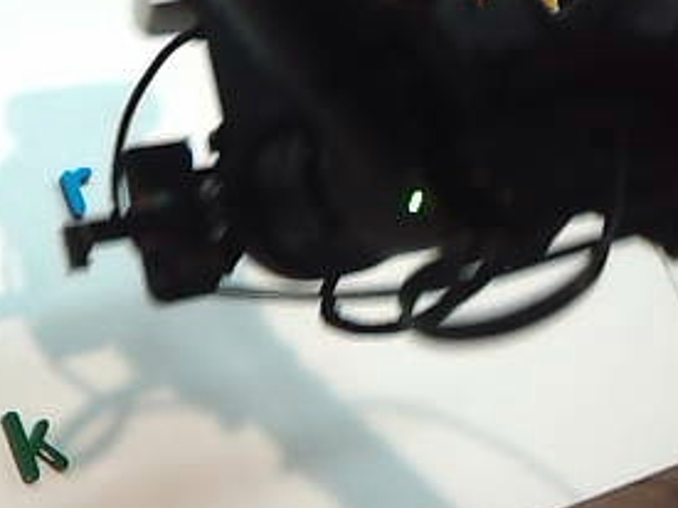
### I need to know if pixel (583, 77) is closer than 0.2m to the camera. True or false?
false

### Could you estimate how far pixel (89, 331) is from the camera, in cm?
I'd say 51.5cm.

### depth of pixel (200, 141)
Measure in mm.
Pixel (200, 141) sits about 585mm away.

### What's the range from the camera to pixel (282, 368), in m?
0.559m or so.

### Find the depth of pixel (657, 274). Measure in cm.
The camera is 71.0cm from pixel (657, 274).

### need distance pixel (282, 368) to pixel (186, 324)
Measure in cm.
I get 5.4cm.

